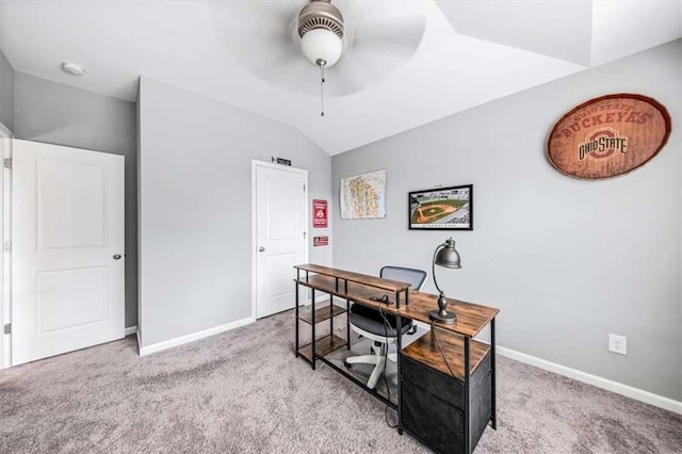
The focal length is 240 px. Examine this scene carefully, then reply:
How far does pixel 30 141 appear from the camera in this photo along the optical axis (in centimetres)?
224

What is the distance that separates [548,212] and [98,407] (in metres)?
3.64

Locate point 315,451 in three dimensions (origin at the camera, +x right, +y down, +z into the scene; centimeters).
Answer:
(-14, 124, 134)

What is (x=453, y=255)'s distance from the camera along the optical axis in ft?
4.35

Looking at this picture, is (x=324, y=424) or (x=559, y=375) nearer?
(x=324, y=424)

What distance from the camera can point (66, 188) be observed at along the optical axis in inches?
92.1

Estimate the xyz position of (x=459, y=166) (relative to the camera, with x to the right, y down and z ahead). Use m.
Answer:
(1.22, -0.62, 2.49)

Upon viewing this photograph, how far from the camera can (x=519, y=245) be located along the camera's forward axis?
2.15 m

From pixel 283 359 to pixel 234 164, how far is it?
2.20m

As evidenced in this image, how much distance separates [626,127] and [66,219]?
469 cm

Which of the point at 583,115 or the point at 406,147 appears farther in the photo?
the point at 406,147

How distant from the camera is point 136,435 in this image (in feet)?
4.76

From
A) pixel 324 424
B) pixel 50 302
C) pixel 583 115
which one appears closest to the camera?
pixel 324 424

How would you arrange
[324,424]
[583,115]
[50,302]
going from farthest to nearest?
[50,302]
[583,115]
[324,424]

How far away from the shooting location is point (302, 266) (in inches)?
86.7

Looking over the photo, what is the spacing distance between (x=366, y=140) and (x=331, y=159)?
825 millimetres

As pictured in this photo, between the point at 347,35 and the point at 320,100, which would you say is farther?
the point at 320,100

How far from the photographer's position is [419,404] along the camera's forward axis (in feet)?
4.42

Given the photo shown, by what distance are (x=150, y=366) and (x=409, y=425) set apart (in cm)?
220

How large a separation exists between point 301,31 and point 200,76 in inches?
52.4

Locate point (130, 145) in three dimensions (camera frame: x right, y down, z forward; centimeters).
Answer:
(-237, -92, 273)

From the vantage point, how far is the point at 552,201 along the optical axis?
1980 millimetres

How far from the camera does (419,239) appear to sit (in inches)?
112
